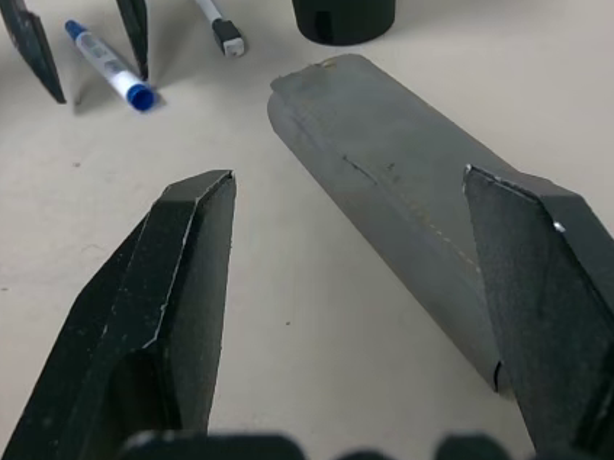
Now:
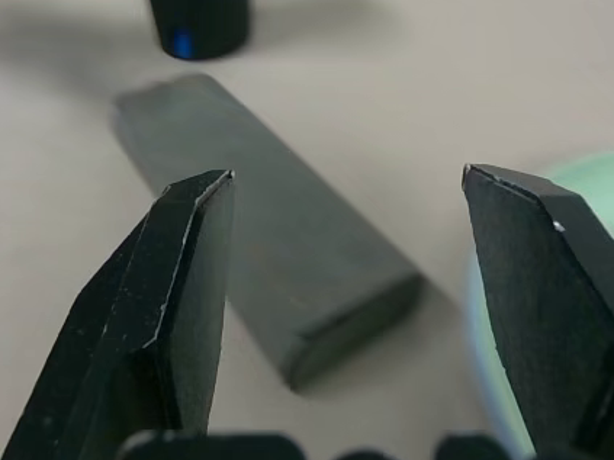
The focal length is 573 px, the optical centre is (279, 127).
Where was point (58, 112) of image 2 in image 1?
[209, 101]
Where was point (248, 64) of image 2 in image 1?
[398, 47]
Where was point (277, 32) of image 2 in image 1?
[424, 13]
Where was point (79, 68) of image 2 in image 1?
[224, 59]
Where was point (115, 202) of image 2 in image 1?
[275, 188]
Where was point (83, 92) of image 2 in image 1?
[231, 81]
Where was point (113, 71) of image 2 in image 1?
[259, 60]
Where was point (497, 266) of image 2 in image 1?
on the gripper
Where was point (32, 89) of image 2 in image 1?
[182, 80]
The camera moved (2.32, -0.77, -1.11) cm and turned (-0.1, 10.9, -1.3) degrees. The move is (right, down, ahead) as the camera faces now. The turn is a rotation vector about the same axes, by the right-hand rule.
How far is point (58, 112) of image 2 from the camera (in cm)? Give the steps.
Same point in image 1: (209, 101)
Lens distortion: small
With the camera's turn undone = (209, 101) rotated by (0.1, -10.9, 1.3) degrees = (95, 96)
Parallax in x = 95 - 58 = 37 px
Pixels from centre = 95 - 279 = -184 px
Depth = (focal length * move right - pixels from centre * move ahead) / parallax = (573 * 2.32 - (-184) * (-1.11)) / 37 = (1329.36 - 204.24) / 37 = 1125.12 / 37 = 30.4 cm
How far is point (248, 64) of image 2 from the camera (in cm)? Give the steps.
Same point in image 1: (398, 47)
Lens distortion: small
With the camera's turn undone = (398, 47) rotated by (0.1, -10.9, 1.3) degrees = (289, 49)
Parallax in x = 289 - 248 = 41 px
Pixels from centre = 289 - 279 = 10 px
Depth = (focal length * move right - pixels from centre * move ahead) / parallax = (573 * 2.32 - 10 * (-1.11)) / 41 = (1329.36 - (-11.1)) / 41 = 1340.46 / 41 = 32.7 cm
